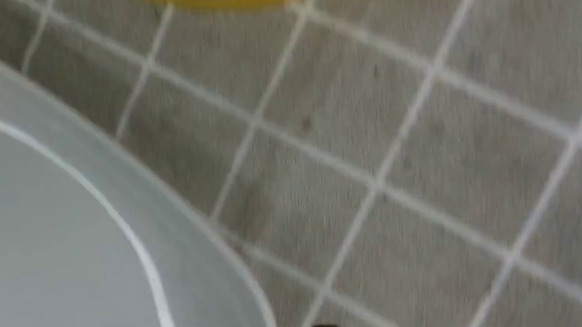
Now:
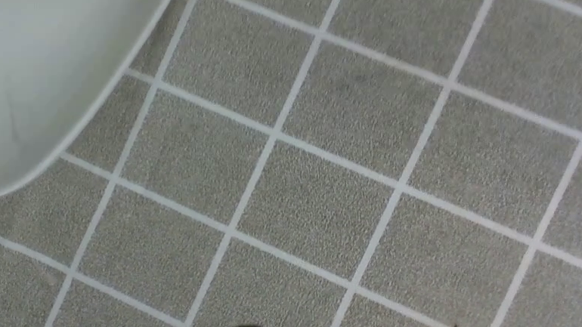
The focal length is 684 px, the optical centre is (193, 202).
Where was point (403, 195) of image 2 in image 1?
out of view
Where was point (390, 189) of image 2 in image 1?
out of view
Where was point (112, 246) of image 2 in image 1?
out of view
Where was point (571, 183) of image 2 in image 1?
out of view
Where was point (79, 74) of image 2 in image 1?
out of view
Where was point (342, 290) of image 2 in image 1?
out of view
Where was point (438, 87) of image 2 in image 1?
out of view
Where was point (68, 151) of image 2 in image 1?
out of view
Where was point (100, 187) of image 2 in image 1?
out of view
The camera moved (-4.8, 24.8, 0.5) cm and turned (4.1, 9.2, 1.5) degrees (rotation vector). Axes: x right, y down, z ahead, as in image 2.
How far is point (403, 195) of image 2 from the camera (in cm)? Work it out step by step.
Match in image 1: out of view, so can't triangulate
Estimated depth ≈ 24.6 cm
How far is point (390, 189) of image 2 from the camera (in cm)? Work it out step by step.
Match in image 1: out of view, so can't triangulate
Estimated depth ≈ 24.7 cm
